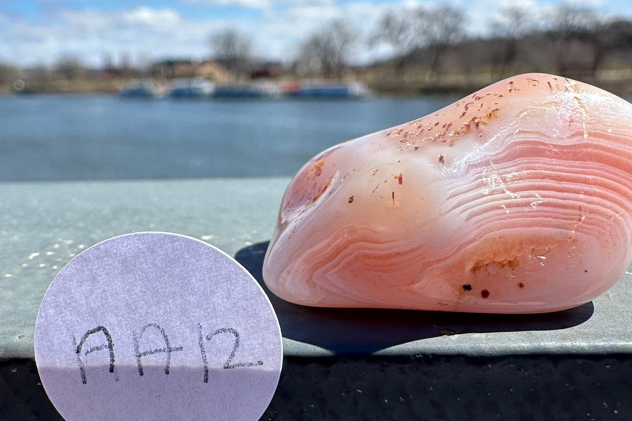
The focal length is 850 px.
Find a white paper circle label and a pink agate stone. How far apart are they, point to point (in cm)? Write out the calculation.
White paper circle label: pixel (157, 346), depth ≈ 8.5 cm
Pink agate stone: pixel (474, 206), depth ≈ 9.0 cm
Offset across the image ≈ 3.6 cm
Depth offset = 9.0 - 8.5 = 0.5 cm
Straight-line distance = √(offset across the image² + depth offset²) = √(3.6² + 0.5²) = 3.6 cm
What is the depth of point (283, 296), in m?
0.100
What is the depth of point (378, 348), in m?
0.088
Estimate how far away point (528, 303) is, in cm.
9.3
